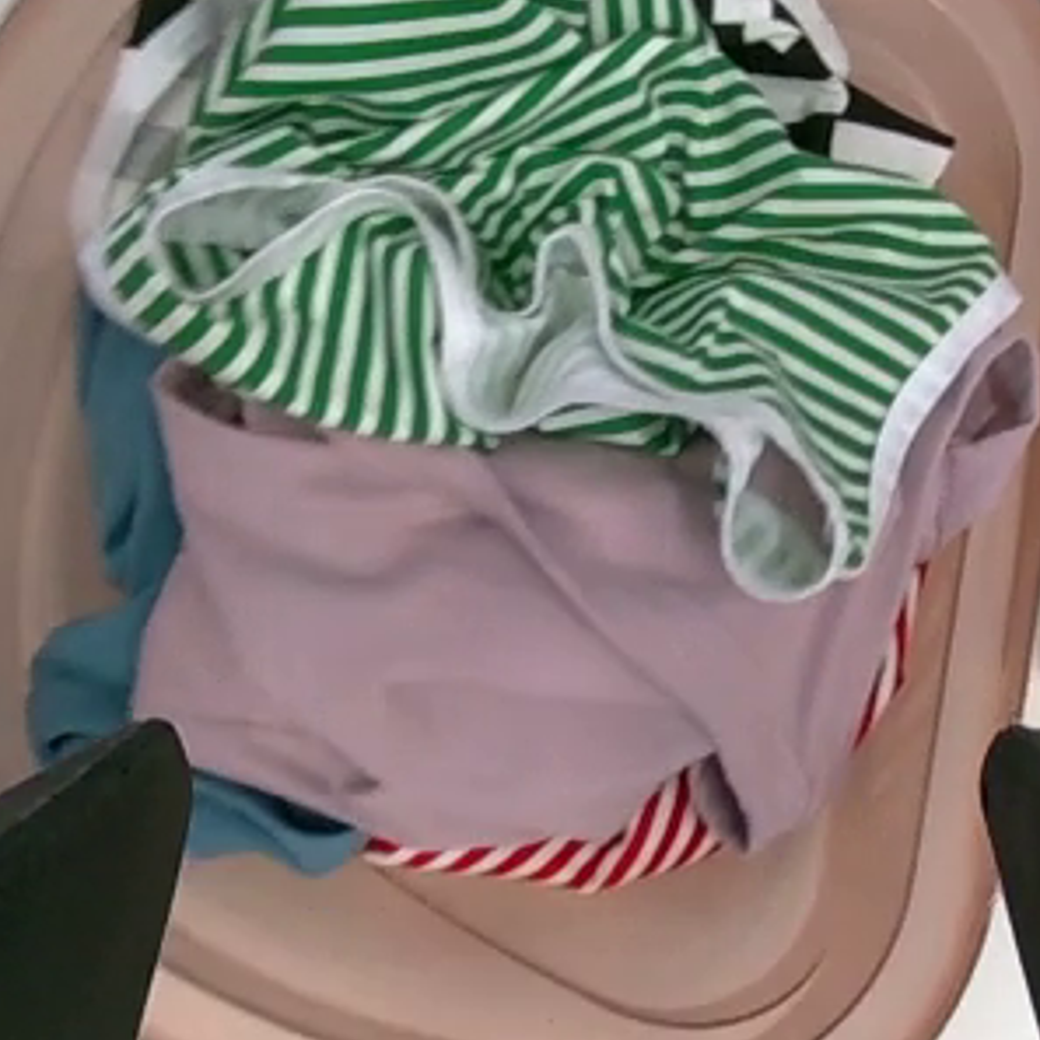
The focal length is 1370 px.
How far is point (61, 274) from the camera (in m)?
0.445
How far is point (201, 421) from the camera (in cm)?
39.2
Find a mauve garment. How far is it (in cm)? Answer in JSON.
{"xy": [425, 642], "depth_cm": 38.1}
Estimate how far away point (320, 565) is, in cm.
38.6
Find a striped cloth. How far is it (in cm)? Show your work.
Pixel: (481, 201)
Endpoints: (258, 6), (909, 443)
Span in pixels = √((909 - 258)² + (443 - 6)²) = 784 px
True span ≈ 22.8 cm
Depth = focal length · true span / span in pixels = 1370 · 22.8 / 784 = 39.8 cm
